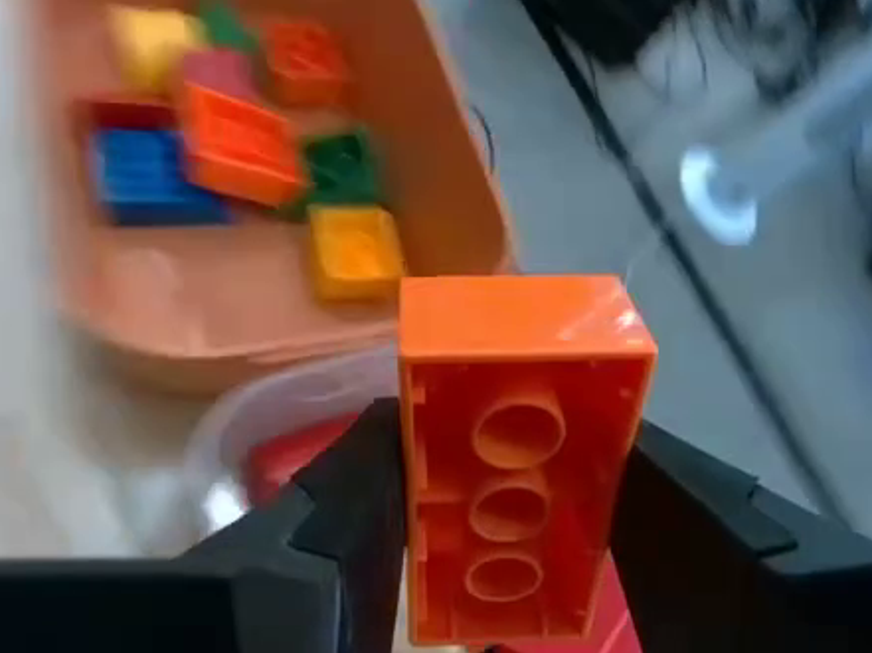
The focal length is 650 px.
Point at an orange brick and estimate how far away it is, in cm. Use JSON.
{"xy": [517, 458], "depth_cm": 8.6}
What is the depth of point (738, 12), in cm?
246.5
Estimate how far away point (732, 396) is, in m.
1.54
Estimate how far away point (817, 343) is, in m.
1.78
